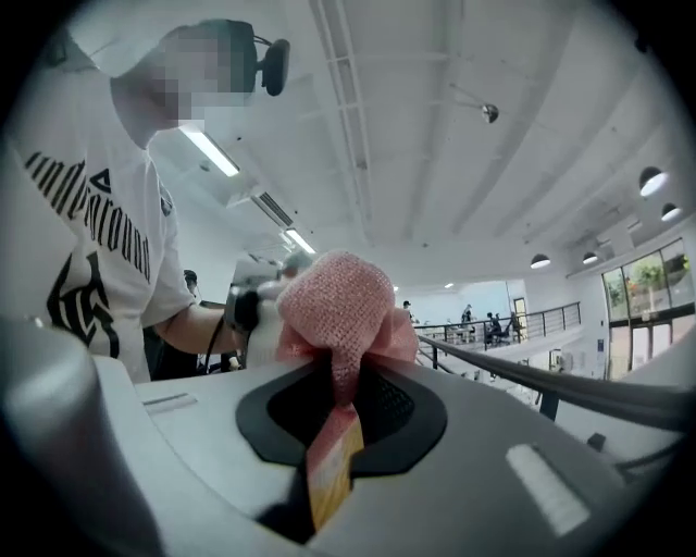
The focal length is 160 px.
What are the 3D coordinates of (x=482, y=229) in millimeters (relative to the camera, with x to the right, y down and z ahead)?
(3643, -1188, 3661)

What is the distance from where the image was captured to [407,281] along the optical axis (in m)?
4.36

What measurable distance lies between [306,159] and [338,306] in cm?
279.8

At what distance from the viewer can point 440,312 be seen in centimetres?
438.8

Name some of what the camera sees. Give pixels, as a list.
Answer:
- yellow-orange strip (328, 480)

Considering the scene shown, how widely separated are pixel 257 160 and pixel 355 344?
3.00 metres

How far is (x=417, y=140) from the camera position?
1908mm

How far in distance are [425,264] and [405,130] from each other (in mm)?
3344

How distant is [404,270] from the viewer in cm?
441.4

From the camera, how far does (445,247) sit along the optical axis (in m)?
4.14

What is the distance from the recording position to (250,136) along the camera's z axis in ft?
5.43

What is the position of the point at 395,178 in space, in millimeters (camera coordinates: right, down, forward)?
(837, -1671, 2636)

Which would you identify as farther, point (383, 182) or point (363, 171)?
point (383, 182)

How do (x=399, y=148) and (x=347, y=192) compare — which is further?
(x=347, y=192)

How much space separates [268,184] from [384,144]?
197.0 cm

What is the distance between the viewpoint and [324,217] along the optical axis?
357.1cm

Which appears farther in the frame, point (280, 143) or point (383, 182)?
point (383, 182)

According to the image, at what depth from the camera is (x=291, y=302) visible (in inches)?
3.88
